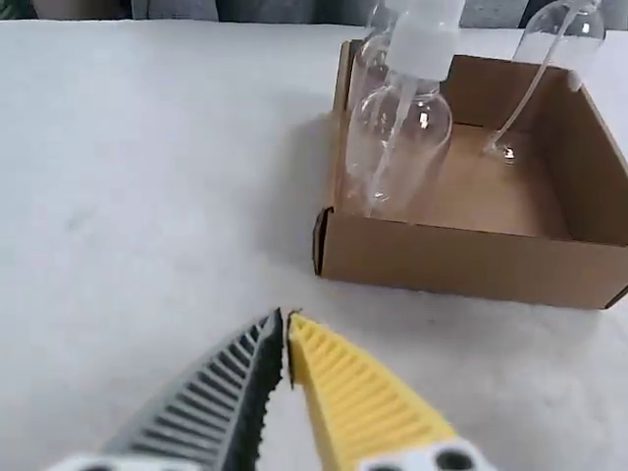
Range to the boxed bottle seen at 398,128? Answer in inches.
7.1 inches
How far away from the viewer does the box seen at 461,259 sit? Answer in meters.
0.226 meters
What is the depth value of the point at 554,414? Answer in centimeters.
20.5 centimeters
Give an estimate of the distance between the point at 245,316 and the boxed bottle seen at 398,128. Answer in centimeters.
12.4 centimeters
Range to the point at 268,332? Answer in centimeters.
12.2 centimeters
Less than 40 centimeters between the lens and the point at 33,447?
yes
